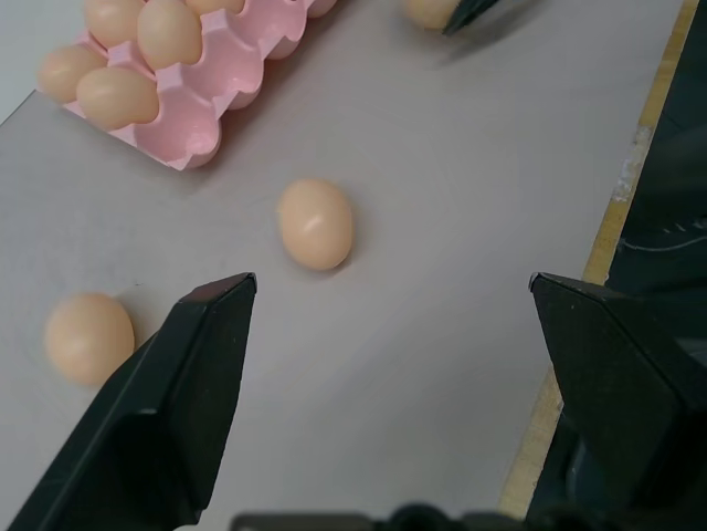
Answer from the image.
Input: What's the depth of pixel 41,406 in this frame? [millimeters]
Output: 226mm
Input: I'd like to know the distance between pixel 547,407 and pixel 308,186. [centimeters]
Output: 14.9cm
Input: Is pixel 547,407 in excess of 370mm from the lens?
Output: no
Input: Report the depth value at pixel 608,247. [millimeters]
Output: 214mm
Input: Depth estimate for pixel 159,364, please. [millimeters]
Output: 64mm
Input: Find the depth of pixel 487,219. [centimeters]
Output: 22.5cm
